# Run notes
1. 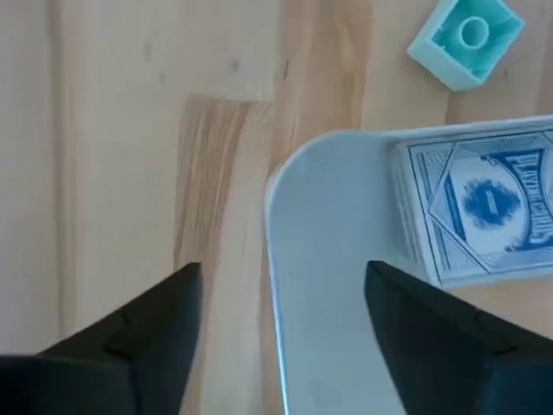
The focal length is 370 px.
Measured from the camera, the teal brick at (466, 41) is 6.6 in away.
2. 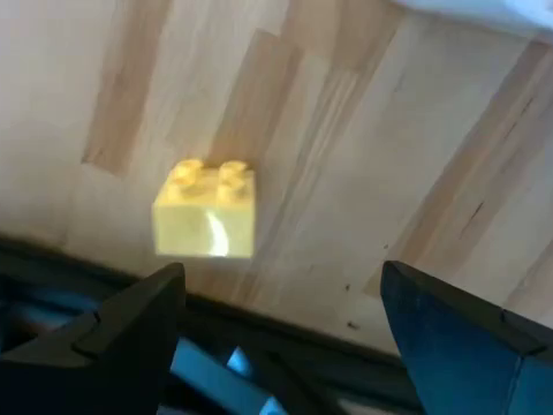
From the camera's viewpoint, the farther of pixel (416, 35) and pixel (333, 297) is pixel (333, 297).
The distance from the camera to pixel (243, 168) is 5.5 in.
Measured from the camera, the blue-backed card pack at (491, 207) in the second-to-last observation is 6.5 in away.
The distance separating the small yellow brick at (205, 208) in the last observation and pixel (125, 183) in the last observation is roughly 1.9 in.
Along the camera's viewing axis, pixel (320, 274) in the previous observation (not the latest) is 7.6 in out.
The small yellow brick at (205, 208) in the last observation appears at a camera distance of 4.7 in.
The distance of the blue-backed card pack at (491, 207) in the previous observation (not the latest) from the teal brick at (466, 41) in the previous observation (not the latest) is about 2.9 in.
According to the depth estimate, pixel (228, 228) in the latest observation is 4.8 in from the camera.
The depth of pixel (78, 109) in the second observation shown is 5.2 in.
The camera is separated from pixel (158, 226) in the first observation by 7.0 in.
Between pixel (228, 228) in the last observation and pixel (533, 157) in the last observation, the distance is 4.8 in.
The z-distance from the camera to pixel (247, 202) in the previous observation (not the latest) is 7.2 in.
